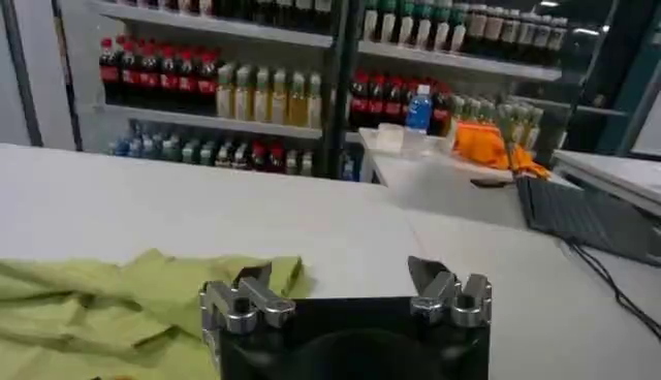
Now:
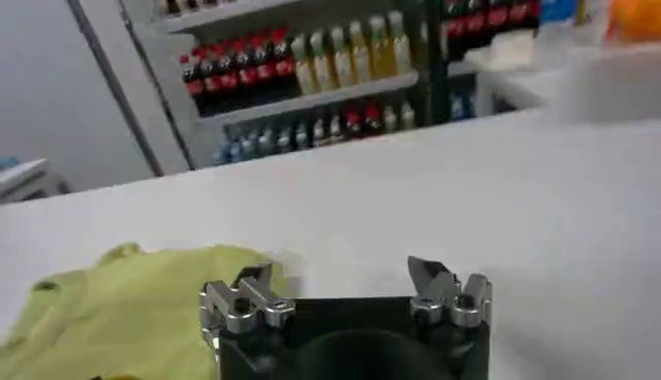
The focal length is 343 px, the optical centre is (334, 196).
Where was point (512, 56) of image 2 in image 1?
[389, 143]
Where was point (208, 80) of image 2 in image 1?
[125, 71]
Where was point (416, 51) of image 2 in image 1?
[326, 112]
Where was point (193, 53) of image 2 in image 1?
[119, 40]
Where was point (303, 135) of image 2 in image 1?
[208, 152]
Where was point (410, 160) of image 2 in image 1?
[269, 196]
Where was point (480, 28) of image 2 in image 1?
[380, 112]
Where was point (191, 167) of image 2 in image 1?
[80, 149]
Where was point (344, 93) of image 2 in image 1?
[256, 127]
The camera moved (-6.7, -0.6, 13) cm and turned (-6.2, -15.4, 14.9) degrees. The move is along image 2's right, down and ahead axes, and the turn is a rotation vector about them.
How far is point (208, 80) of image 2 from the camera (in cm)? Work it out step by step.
In image 1: (125, 71)
Lens distortion: small
Corrected for the turn = (125, 71) rotated by (6.2, 15.4, -14.9) degrees = (204, 89)
Parallax in y = 89 - 80 = 9 px, too small to triangulate
Depth ~ 128.3 cm
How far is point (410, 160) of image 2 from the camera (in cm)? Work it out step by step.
In image 1: (269, 196)
Lens distortion: small
Corrected for the turn = (269, 196) rotated by (6.2, 15.4, -14.9) degrees = (358, 164)
Parallax in x = 358 - 410 = -52 px
Pixels from centre = 358 - 334 = 24 px
Depth = (focal length * move right - pixels from centre * move ahead) / parallax = (343 * (-6.7) - 24 * 13) / (-52) = (-2298.1 - 312) / (-52) = -2610.1 / (-52) = 50.2 cm
